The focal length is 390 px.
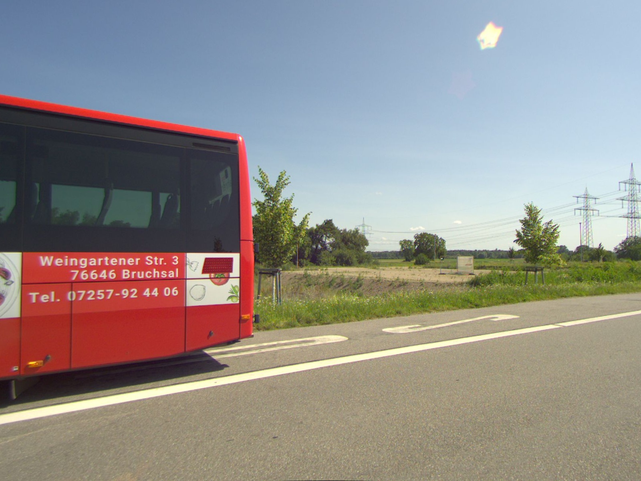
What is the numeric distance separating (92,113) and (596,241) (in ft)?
250

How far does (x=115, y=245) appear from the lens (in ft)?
14.1

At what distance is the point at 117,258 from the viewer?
4.30 meters

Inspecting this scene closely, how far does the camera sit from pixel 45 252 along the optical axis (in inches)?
158

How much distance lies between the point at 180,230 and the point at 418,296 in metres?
8.58

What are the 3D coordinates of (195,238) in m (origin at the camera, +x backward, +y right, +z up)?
(-4.74, -1.49, 0.02)

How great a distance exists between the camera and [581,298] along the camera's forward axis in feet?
38.5

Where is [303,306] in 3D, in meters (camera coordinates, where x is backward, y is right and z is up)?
(-9.19, -0.39, -1.48)

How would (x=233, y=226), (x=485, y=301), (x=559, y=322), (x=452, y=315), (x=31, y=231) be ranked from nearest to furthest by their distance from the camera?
1. (x=31, y=231)
2. (x=233, y=226)
3. (x=559, y=322)
4. (x=452, y=315)
5. (x=485, y=301)

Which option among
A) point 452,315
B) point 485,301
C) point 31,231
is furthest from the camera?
point 485,301

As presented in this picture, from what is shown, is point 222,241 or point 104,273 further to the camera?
point 222,241

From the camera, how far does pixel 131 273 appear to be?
4.37 meters

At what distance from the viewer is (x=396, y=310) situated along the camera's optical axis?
400 inches

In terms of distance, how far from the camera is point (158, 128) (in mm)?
4575

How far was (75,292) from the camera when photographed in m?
4.09

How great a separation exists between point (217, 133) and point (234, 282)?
183cm

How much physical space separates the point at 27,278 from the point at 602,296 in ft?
47.1

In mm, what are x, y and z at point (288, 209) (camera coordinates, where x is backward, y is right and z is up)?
(-11339, -910, 854)

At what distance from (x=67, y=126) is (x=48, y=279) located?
1533 millimetres

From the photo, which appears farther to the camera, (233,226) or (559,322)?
(559,322)

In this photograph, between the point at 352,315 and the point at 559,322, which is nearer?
the point at 559,322

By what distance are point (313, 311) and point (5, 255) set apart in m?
6.28

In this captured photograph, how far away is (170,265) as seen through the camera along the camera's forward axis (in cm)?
460
